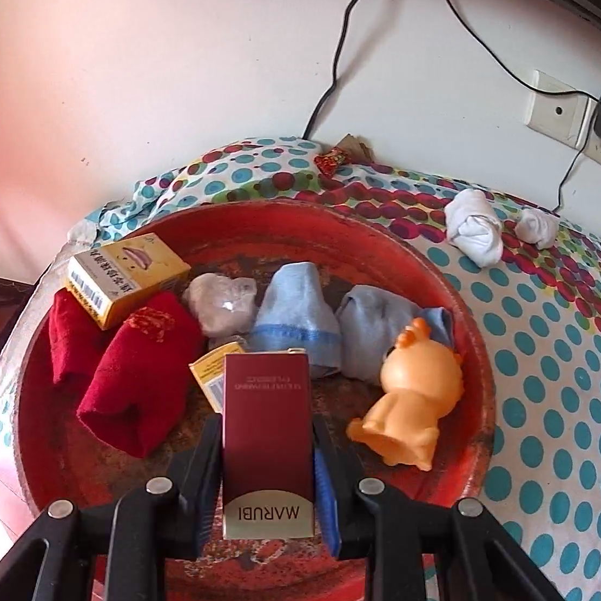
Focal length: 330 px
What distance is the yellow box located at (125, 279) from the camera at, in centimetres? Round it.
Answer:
About 21 cm.
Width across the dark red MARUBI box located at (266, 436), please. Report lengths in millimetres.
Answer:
roughly 27 mm
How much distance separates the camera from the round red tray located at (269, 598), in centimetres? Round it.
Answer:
Around 14 cm.
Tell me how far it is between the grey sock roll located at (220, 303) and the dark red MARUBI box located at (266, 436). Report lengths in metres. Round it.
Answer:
Around 0.13 m.
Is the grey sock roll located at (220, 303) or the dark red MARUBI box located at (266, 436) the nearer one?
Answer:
The dark red MARUBI box sits closer.
